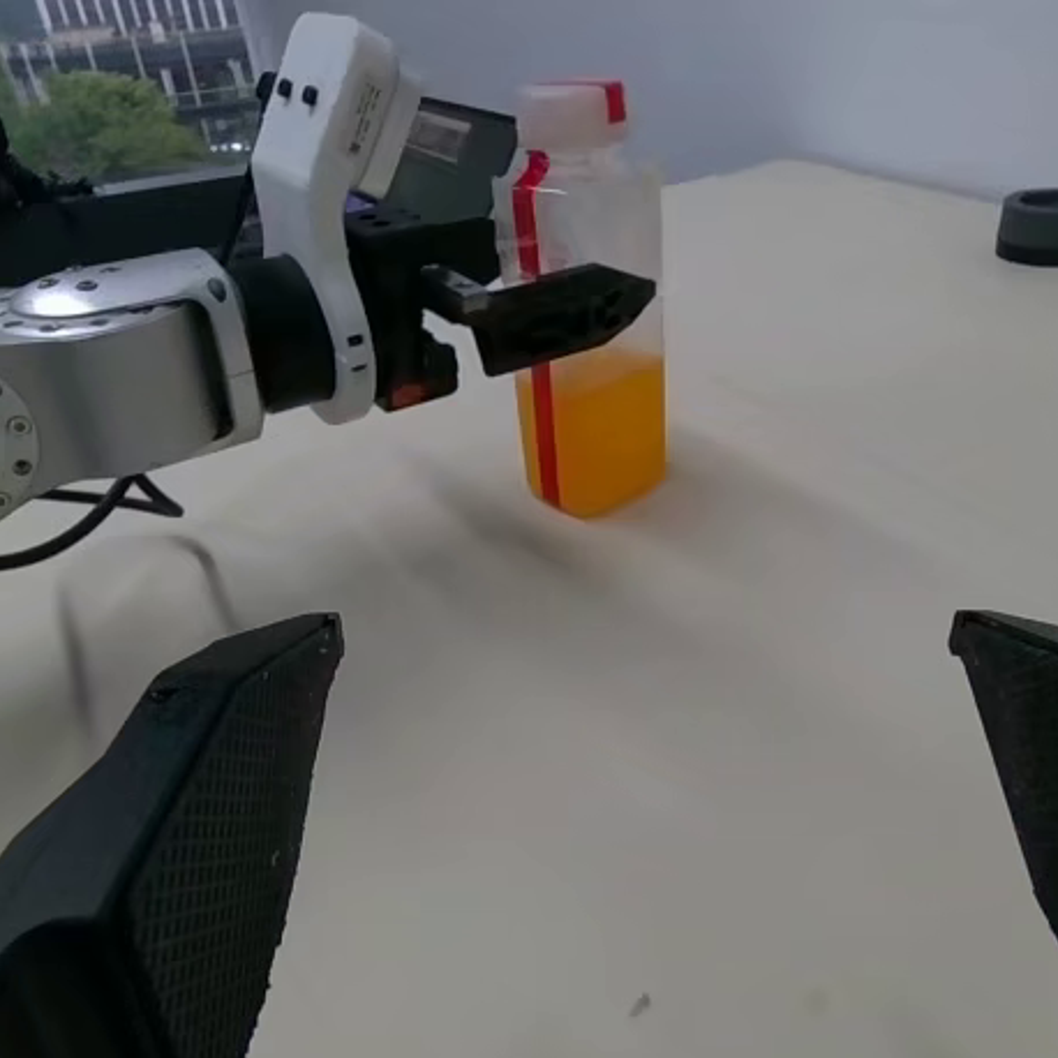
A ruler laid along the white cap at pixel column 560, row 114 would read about 3.7 cm.
